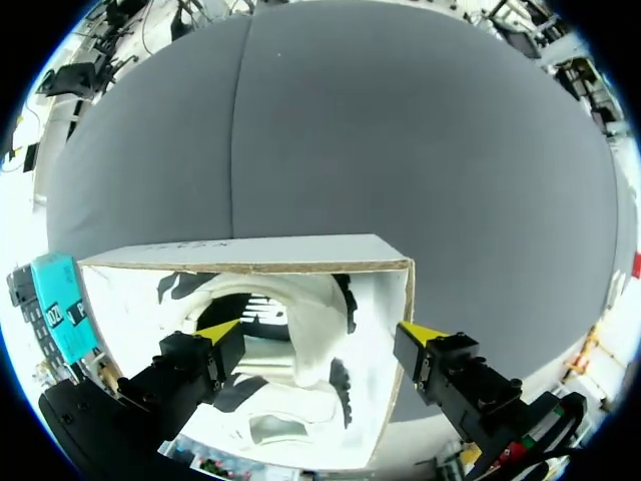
<question>Please tell me whether the spot at (294, 269) or the spot at (251, 409) is farther from the camera.</question>
<answer>the spot at (251, 409)</answer>
<question>Quick one: depth of the spot at (313, 112) in cm?</question>
<answer>18.5cm</answer>
<question>What is the depth value of the spot at (172, 203) in cm?</question>
<answer>21.2cm</answer>
<question>Say the depth of the spot at (273, 124). Measure in cm.</question>
<answer>18.9cm</answer>
<question>distance camera the spot at (381, 148)
Measure in cm.</question>
<answer>18.7cm</answer>
<question>Please report the distance between the lens and the spot at (335, 187). Measure in cm.</question>
<answer>19.7cm</answer>
<question>distance from the spot at (381, 148) to the spot at (313, 112) in cm?</question>
<answer>7.7cm</answer>
